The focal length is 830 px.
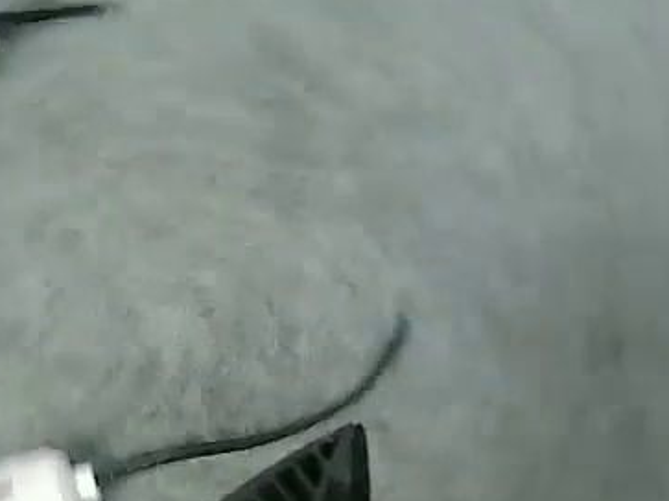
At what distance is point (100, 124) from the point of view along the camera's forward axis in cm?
33.1

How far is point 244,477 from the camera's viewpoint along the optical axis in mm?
298

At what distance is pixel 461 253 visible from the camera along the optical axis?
1.083 feet

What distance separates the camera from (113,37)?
0.341m

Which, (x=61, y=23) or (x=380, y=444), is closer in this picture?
(x=380, y=444)

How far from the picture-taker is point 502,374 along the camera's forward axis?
317mm

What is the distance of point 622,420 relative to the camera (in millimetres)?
316

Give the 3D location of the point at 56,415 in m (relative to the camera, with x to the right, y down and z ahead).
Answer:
(-0.096, 0.058, 0.299)

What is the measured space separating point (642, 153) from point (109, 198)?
8.60 inches

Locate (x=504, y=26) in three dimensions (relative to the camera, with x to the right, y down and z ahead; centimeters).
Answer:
(7.4, -9.7, 36.3)

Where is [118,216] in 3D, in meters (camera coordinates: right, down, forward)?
(-0.079, -0.012, 0.321)

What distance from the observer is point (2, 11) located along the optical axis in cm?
33.9

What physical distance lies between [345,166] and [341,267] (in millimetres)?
42

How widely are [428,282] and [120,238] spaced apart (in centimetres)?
11.6

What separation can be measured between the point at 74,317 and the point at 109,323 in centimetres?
1.2

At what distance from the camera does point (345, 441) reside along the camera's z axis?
121 mm

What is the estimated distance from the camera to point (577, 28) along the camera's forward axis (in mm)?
367

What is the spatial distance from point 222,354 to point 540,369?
0.123 meters

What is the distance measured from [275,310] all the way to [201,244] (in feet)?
0.121
